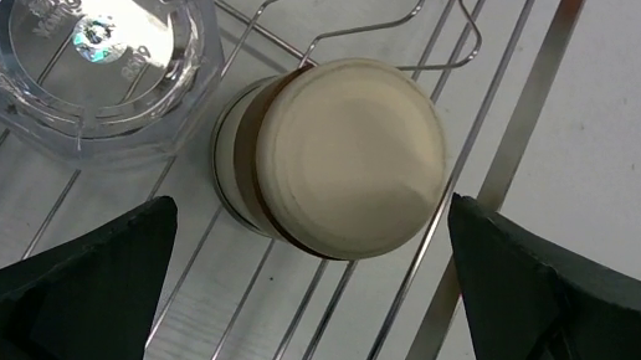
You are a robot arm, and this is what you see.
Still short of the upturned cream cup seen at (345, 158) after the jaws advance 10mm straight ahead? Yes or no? Yes.
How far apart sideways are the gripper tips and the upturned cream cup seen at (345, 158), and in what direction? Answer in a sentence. The lateral shift required before the jaws line up with the upturned cream cup seen at (345, 158) is 12mm to the right.
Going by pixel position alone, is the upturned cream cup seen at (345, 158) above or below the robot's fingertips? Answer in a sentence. In the image, the upturned cream cup seen at (345, 158) is above the robot's fingertips.
